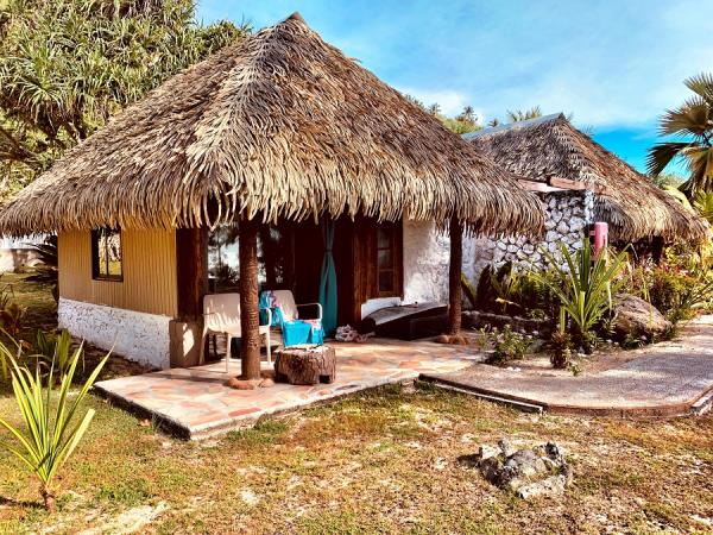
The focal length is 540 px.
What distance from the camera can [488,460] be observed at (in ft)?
10.8

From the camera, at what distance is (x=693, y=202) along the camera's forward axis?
13.1m

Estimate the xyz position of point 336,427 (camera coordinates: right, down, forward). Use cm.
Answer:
(-15, 122, 409)

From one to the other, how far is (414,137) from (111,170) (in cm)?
335

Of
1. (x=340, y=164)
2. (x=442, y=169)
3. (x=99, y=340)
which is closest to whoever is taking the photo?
(x=340, y=164)

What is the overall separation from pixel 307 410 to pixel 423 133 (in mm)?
3787

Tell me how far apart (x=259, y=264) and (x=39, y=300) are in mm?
7784

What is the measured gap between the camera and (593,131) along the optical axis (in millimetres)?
15734

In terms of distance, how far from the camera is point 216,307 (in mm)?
5969

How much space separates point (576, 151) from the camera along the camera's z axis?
10.0 m

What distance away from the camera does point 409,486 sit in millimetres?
3111

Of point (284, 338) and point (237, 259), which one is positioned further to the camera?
point (237, 259)

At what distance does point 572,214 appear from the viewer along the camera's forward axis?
335 inches

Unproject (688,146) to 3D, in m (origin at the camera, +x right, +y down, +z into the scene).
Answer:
(7.85, -2.85, 12.66)

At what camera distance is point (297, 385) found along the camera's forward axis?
4.95 meters

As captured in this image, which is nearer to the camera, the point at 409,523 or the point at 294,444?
the point at 409,523

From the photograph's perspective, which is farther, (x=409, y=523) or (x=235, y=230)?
(x=235, y=230)

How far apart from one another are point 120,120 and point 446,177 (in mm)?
4475

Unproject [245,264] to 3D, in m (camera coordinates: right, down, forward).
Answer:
(-0.99, -0.03, 4.78)

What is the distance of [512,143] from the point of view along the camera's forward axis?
37.5 ft

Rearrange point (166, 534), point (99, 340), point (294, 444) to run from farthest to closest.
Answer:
point (99, 340) > point (294, 444) > point (166, 534)

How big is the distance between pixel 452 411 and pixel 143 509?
253 centimetres

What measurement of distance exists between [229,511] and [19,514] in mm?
1097
